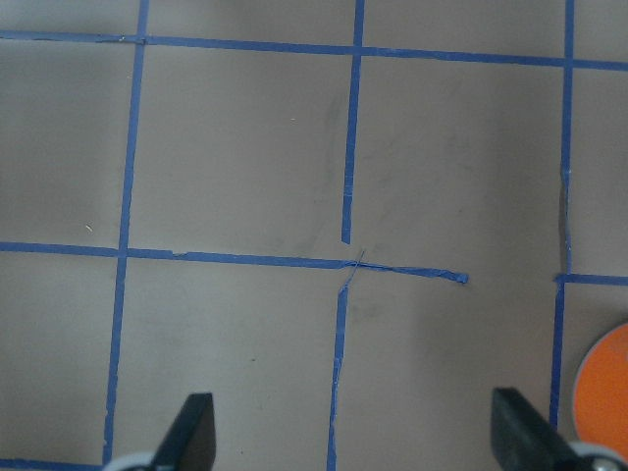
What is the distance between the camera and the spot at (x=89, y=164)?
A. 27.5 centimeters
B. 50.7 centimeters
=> B.
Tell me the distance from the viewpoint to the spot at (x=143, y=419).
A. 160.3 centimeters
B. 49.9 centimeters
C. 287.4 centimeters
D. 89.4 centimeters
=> B.
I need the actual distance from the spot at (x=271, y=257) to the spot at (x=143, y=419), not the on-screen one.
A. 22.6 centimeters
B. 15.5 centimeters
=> A.
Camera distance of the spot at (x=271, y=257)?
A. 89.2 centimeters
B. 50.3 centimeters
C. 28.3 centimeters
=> B.
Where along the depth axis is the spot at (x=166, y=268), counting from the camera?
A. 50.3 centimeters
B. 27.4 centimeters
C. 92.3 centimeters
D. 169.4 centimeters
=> A.
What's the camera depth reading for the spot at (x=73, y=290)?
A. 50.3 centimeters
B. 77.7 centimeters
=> A.
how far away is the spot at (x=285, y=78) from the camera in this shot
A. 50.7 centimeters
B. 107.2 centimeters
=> A.
